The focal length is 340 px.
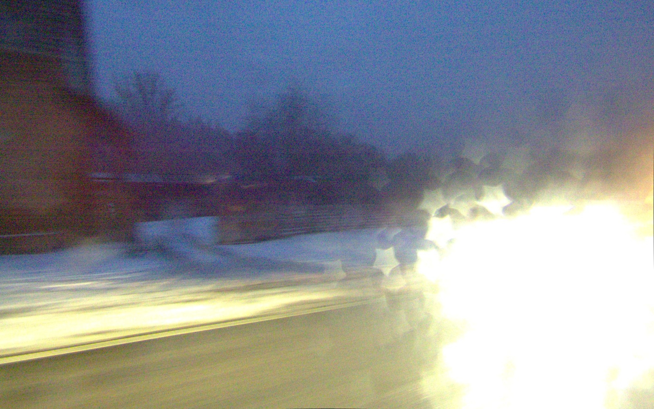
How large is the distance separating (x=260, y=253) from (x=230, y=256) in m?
0.90

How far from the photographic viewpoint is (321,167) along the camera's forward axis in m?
26.1

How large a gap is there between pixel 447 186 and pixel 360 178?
22.0 m

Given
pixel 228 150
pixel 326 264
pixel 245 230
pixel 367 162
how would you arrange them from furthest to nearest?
pixel 367 162 → pixel 228 150 → pixel 245 230 → pixel 326 264

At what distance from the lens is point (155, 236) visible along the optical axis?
1785cm

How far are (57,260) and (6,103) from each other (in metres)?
5.30

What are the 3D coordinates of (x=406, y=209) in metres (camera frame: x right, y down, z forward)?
(4.83, 0.16, 20.92)

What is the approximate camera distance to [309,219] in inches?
688

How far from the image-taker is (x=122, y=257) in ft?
28.2

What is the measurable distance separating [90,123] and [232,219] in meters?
7.08

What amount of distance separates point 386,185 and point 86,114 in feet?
145

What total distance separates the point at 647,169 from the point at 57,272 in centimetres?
2689

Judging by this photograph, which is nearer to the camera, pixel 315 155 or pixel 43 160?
pixel 43 160

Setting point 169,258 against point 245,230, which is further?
point 245,230

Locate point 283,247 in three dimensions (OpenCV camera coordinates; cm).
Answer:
(-167, 142, 1210)

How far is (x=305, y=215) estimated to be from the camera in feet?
56.8

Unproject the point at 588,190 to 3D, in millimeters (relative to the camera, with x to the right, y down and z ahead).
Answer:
(17460, -1108, 22636)

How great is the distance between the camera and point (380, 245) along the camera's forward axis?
10.7 meters

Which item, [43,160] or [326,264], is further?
[43,160]

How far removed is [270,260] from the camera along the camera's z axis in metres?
8.62

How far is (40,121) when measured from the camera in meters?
9.97

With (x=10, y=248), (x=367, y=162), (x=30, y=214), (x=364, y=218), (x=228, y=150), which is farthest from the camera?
(x=367, y=162)

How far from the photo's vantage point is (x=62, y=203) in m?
10.2
